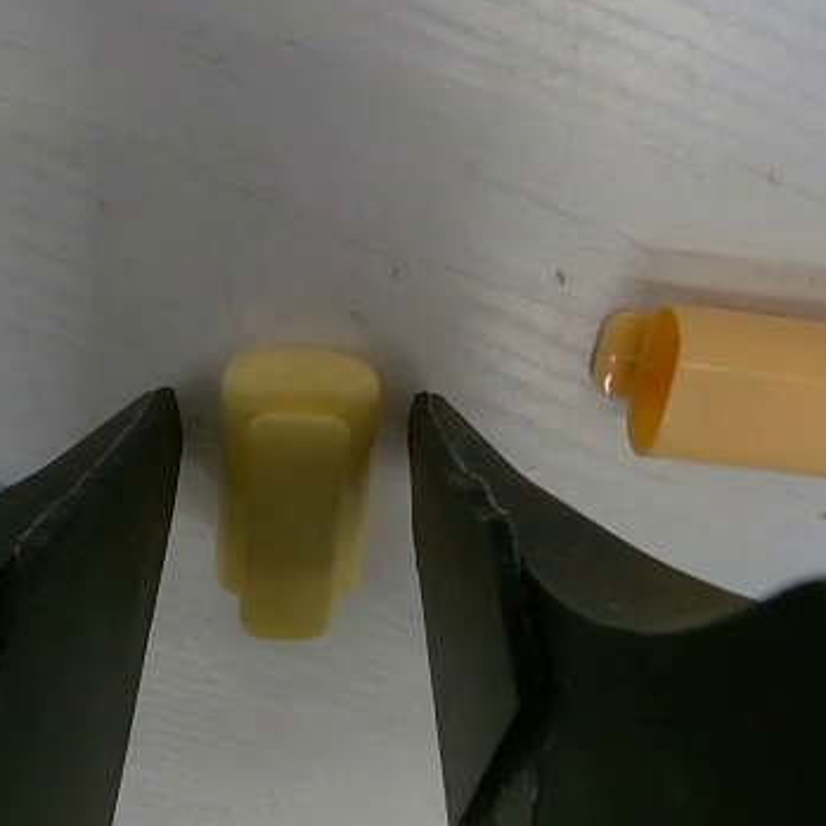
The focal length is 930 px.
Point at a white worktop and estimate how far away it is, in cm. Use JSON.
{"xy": [521, 13], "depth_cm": 12.7}
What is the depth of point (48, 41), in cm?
12.7
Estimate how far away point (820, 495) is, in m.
0.159
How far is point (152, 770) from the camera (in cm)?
18.1
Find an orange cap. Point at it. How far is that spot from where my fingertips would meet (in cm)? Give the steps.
Where the fingertips would meet: pixel (292, 413), depth: about 14.9 cm
Orange cap: pixel (770, 394), depth: about 13.2 cm
Forward = object depth - fingertip depth = 13.2 - 14.9 = -1.7 cm
Right of the fingertips: about 6.9 cm
Down from the fingertips: about -0.5 cm
Total distance = sqrt(forward^2 + right^2 + down^2) = sqrt((-1.7)^2 + 6.9^2 + (-0.5)^2) = 7.1 cm
